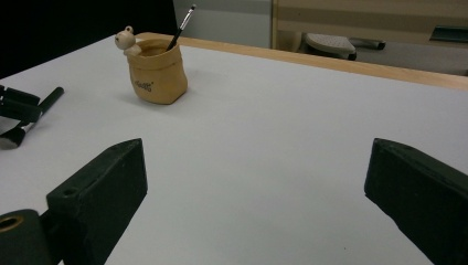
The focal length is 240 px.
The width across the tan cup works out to 7.8 cm.
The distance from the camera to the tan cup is 33.4 cm.
